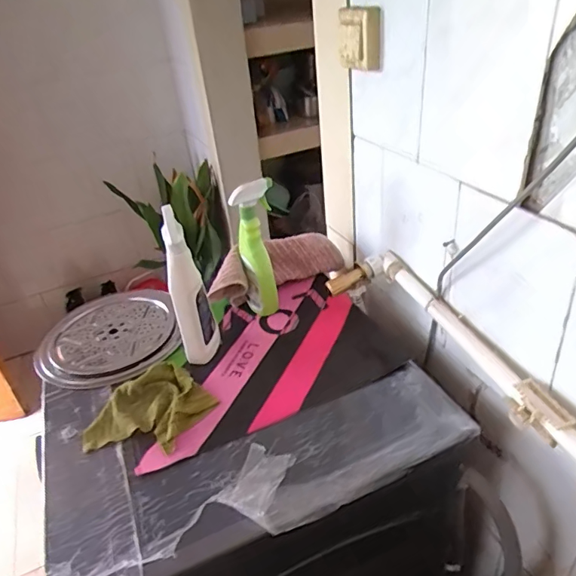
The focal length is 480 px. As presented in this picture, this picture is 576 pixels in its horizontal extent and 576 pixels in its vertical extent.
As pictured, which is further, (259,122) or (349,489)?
(259,122)

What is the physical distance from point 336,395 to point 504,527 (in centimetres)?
29.2

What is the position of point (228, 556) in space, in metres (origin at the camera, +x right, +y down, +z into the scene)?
(-0.067, 0.305, 0.549)

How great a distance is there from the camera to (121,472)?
25.15 inches

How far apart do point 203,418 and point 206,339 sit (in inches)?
5.33

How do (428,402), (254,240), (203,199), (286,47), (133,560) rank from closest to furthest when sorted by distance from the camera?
(133,560) → (428,402) → (254,240) → (286,47) → (203,199)

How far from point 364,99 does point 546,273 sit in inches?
16.23

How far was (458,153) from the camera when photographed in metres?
0.688

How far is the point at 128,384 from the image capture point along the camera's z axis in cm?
73.8

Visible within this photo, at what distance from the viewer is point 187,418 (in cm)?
69.9

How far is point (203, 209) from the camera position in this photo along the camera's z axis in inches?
72.39

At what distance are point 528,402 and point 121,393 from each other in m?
0.563

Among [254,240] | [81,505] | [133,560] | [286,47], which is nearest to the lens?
[133,560]

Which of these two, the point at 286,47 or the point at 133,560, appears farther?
the point at 286,47

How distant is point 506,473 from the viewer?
2.469 feet

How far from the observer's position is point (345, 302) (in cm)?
88.0

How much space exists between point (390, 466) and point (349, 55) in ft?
1.899

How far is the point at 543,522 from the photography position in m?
0.717

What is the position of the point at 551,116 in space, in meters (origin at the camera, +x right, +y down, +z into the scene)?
(0.277, -0.181, 0.508)

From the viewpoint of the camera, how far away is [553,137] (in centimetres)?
51.4

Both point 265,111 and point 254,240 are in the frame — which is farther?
point 265,111

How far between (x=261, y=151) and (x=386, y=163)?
40.17 inches

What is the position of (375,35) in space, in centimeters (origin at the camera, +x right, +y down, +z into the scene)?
(12.4, -36.0, 68.8)
